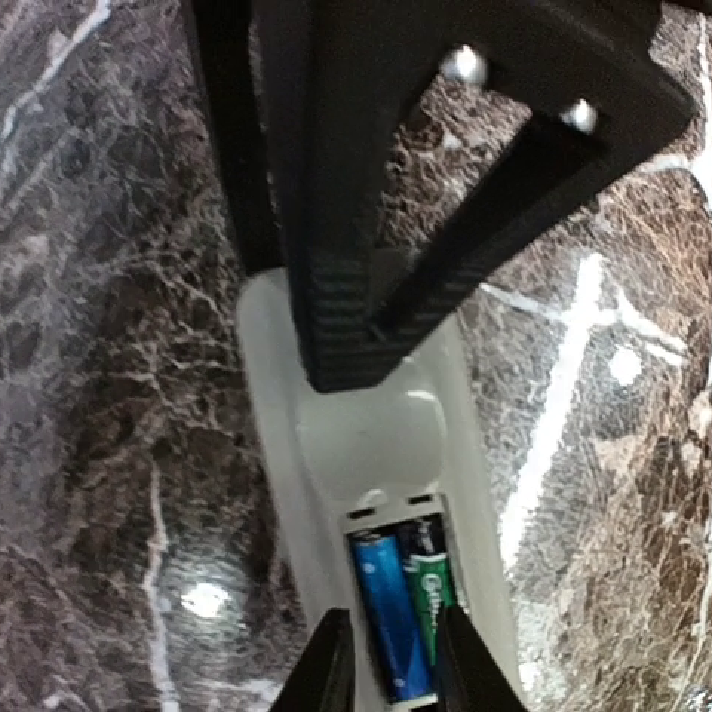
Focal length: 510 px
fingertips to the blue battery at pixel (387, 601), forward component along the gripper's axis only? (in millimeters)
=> About 10 millimeters.
